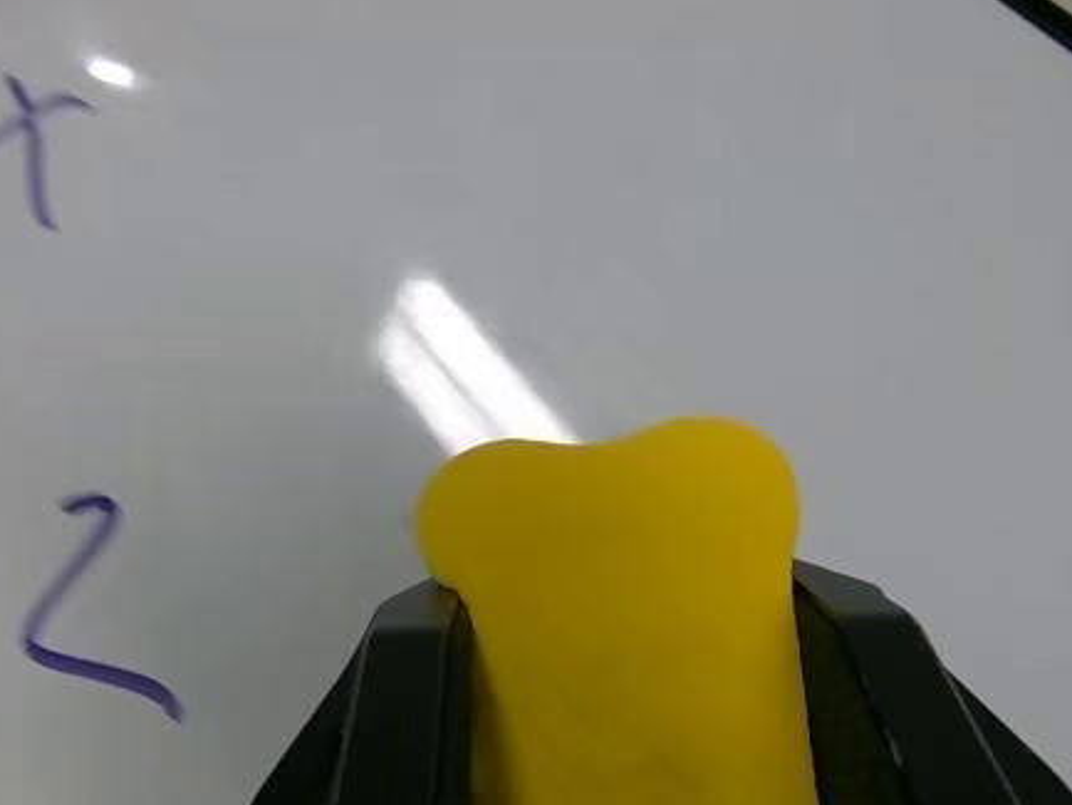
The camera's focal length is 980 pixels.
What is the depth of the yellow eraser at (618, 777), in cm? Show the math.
Real size ≈ 2.7 cm
Edge pixels: (500, 791), (810, 756)
Apparent size = sqrt((810 - 500)^2 + (791 - 756)^2) = 312 px
Distance = focal length * real size / apparent size = 980 * 2.7 / 312 = 8.5 cm
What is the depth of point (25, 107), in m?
0.172
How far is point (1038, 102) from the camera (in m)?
0.151
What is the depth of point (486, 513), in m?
0.094
